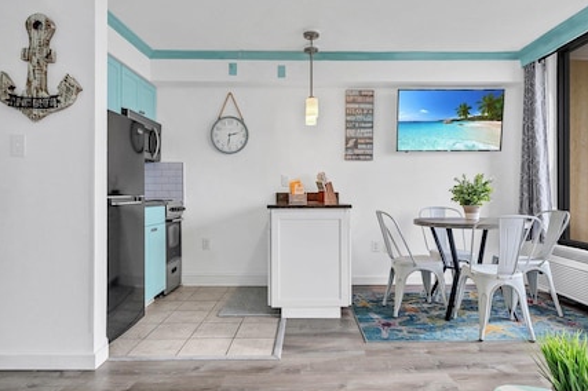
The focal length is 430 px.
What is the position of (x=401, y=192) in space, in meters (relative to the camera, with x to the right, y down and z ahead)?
(1.21, -0.04, 4.77)

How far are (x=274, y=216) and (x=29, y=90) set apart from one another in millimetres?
1799

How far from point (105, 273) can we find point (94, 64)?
4.14 feet

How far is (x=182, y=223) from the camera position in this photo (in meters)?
4.82

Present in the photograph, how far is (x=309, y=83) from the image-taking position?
15.1 feet

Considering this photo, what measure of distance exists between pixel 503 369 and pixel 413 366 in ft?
1.69

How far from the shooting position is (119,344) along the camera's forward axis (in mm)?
2966

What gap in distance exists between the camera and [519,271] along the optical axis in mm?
3118

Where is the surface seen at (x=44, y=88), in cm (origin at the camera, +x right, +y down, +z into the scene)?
(-144, -62, 256)

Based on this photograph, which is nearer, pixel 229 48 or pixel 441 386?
pixel 441 386

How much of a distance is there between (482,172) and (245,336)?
317 cm

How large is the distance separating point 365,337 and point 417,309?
0.94 metres

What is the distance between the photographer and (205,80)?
15.0ft

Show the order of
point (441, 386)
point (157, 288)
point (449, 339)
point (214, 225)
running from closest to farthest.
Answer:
1. point (441, 386)
2. point (449, 339)
3. point (157, 288)
4. point (214, 225)

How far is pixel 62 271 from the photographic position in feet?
8.48

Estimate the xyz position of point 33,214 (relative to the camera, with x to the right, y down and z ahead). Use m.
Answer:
(-1.51, 0.11, 2.59)

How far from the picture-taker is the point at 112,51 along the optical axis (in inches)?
144

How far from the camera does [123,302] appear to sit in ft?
10.2

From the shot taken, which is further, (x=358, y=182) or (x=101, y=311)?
(x=358, y=182)

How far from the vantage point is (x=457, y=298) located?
3.42 m

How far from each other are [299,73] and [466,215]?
2251mm

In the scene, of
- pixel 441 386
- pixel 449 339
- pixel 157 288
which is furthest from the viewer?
pixel 157 288

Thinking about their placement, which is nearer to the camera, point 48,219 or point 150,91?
point 48,219
